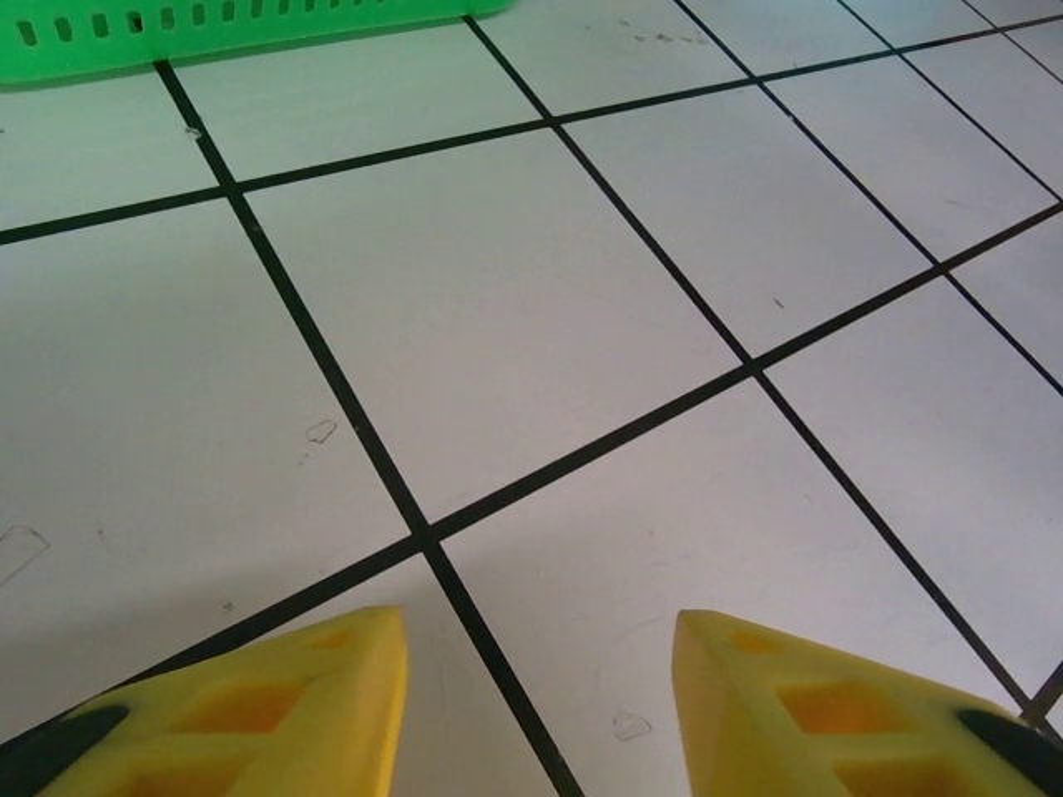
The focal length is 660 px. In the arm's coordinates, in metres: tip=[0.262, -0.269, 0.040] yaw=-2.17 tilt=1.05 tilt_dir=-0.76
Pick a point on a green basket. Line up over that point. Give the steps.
Green basket: at (53, 40)
Where the gripper would land: (487, 680)
Gap right in the image ~ -0.110 m
Gap up in the image ~ 0.126 m
Image right, in the arm's axes = (cos(yaw), sin(yaw)) = (cos(-2.17), sin(-2.17)) = (-0.564, -0.826)
Image up, in the arm's axes = (-sin(yaw), cos(yaw)) = (0.826, -0.564)
Move = gap right * image right + gap up * image up = -0.110 * (-0.564, -0.826) + 0.126 * (0.826, -0.564) = (0.166, 0.020) m
Goal = tip + move = (0.262, -0.269) + (0.166, 0.020) = (0.428, -0.249) m
Distance to move = sqrt(0.166**2 + 0.020**2) = 0.167 m
Lined up before moving (within 0.02 m)? 0.167 >= 0.02, so no
